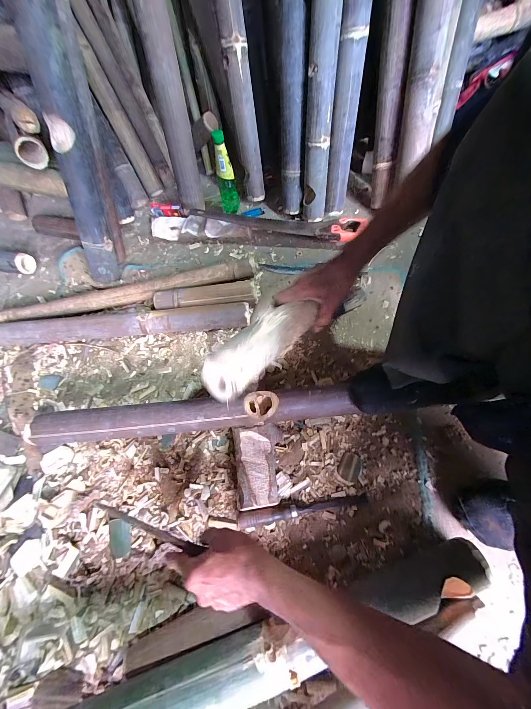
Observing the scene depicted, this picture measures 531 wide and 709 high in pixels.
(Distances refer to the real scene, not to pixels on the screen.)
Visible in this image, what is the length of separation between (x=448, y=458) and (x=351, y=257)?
427 mm

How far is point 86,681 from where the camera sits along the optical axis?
41.3 cm

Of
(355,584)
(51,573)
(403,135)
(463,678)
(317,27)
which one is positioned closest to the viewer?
(463,678)

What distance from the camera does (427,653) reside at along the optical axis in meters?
0.23

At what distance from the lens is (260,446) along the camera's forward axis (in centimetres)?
51.2

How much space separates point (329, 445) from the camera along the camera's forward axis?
546 mm

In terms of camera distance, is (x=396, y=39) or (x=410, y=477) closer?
(x=410, y=477)

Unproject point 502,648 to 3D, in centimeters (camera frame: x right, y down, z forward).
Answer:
(35.4, 43.8, 40.3)

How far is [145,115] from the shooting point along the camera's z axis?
87.8 cm

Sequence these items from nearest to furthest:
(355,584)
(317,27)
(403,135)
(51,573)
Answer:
(355,584) < (51,573) < (317,27) < (403,135)

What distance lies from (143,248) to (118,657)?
0.92m

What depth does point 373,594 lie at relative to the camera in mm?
393

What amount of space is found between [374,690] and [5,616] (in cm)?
58.7

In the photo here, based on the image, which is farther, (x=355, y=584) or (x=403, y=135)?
(x=403, y=135)

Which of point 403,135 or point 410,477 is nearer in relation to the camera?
point 410,477

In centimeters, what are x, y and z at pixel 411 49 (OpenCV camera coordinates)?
(31.4, -65.7, 58.3)

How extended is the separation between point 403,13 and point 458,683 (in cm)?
101.9

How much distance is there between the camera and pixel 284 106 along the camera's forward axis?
672 millimetres

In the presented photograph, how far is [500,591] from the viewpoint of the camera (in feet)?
1.45

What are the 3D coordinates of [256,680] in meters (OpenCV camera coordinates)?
(-0.011, 0.404, 0.335)

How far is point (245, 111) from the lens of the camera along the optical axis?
2.426 feet

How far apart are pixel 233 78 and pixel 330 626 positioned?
3.494 ft

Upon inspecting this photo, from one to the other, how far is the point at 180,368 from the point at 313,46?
2.533ft
